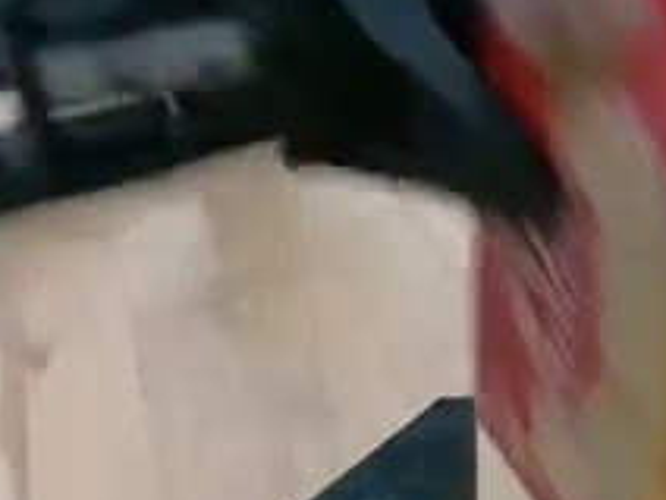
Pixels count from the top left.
Q1. How far is the surface at (58, 476) from where the picture was taken? (Unit: inches) Tell me briefly.
A1. Approximately 15.6 in.

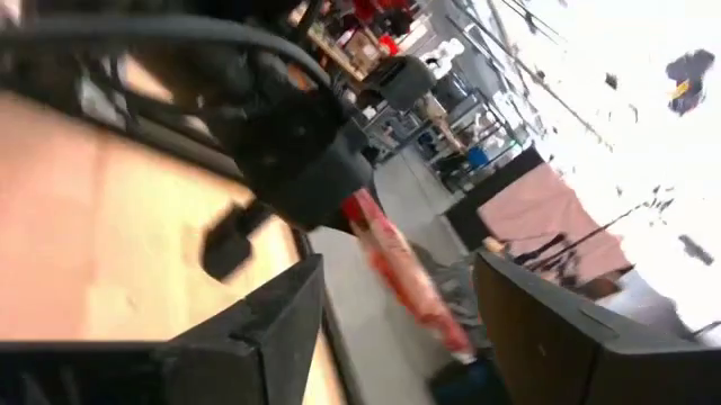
Q2. How far is the surface at (292, 56) from where the picture was taken? (Unit: inches) Tell me briefly.
A2. Approximately 7.0 in.

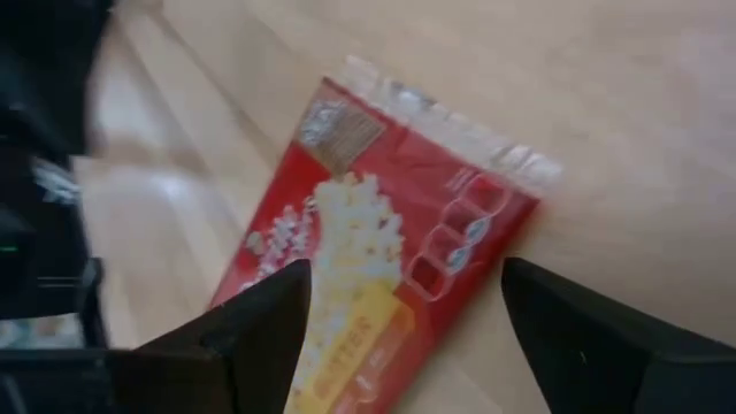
Q3. How far is the surface at (575, 390) from where the picture was taken? (Unit: inches) Tell me briefly.
A3. Approximately 2.9 in.

